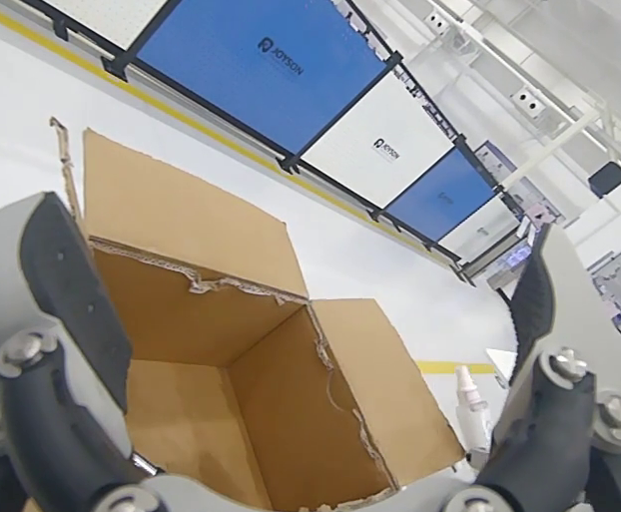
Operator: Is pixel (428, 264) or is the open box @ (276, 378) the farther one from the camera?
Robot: pixel (428, 264)
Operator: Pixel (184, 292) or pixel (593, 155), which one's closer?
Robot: pixel (184, 292)
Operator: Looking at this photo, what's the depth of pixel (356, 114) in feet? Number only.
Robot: 11.4
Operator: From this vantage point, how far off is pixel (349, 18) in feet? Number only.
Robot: 9.1
